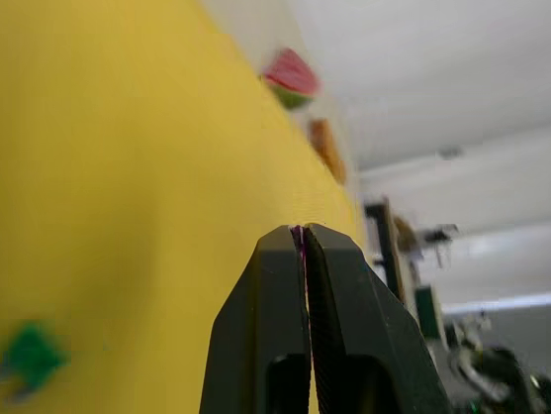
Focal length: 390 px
The range from the camera to the spot at pixel (307, 127) is 577 mm.
Seen from the camera, the spot at pixel (325, 139) lies further off than the spot at pixel (347, 351) by about 502 mm.
The camera sees the spot at pixel (334, 299) at a depth of 65 mm.
Of the two, the spot at pixel (386, 317) and the spot at pixel (267, 82), the one nearest the camera is the spot at pixel (386, 317).
The camera is separated from the spot at pixel (219, 363) by 60 mm.
distance from the spot at pixel (325, 139) to the spot at pixel (307, 127) is roughly 37 mm
